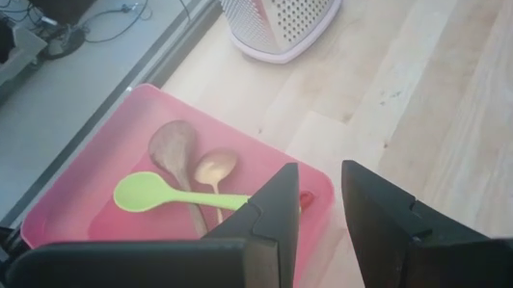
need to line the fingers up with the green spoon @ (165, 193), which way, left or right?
left

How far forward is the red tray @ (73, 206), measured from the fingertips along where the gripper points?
0.205m

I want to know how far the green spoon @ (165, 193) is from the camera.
0.330m

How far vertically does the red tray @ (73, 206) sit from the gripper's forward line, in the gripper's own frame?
down by 0.165m

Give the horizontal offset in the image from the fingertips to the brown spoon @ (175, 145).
left by 0.142m

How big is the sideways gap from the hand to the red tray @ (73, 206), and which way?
left by 0.260m

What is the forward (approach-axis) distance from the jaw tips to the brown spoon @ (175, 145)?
0.231m

